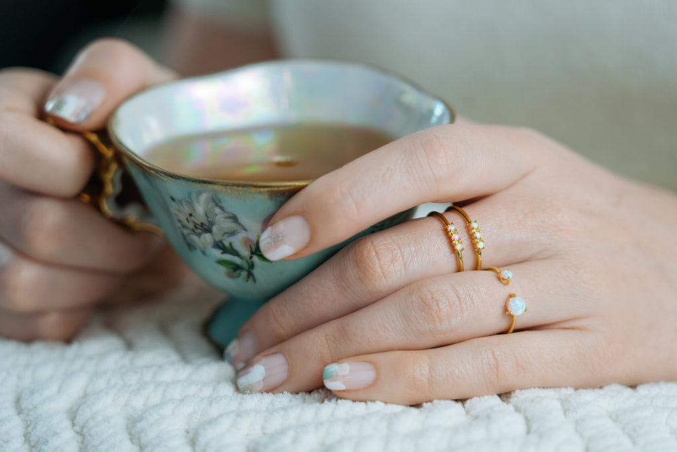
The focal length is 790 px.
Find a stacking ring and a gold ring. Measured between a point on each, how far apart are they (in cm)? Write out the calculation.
Stacking ring: at (512, 298), depth ≈ 20.4 cm
Gold ring: at (473, 234), depth ≈ 20.9 cm
Gap in the image plane ≈ 1.9 cm
Depth gap = 20.9 - 20.4 = 0.5 cm
Distance = sqrt(gap in the image plane^2 + depth gap^2) = sqrt(1.9^2 + 0.5^2) = 2.0 cm
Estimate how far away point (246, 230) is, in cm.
20.0
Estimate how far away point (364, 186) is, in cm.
19.5
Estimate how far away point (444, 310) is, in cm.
20.1
